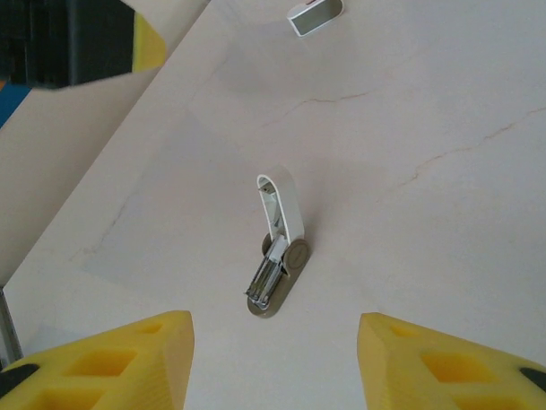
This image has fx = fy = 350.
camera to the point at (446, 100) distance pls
Around 26.8 cm.
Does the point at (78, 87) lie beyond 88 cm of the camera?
No
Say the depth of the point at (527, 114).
The camera is 22.8 cm from the point at (527, 114).
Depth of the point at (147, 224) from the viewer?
The camera is 41.7 cm from the point at (147, 224).
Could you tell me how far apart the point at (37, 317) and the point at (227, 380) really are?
Just about 34.5 cm.
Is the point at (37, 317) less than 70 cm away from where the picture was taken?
Yes
